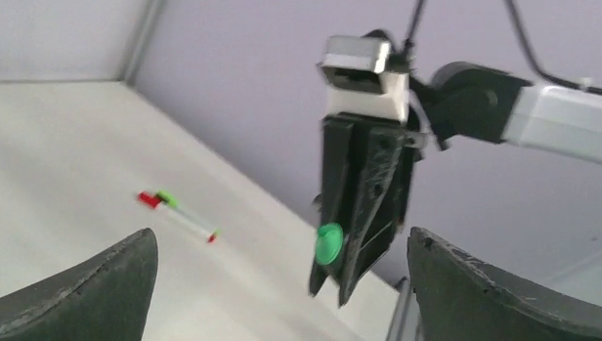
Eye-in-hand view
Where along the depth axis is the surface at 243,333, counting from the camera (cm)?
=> 48.1 cm
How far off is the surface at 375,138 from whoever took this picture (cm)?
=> 29.5 cm
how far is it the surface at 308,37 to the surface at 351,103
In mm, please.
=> 511 mm
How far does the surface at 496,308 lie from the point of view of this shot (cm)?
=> 8.7 cm
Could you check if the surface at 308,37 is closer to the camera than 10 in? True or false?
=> false
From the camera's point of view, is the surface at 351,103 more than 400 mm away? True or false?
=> false
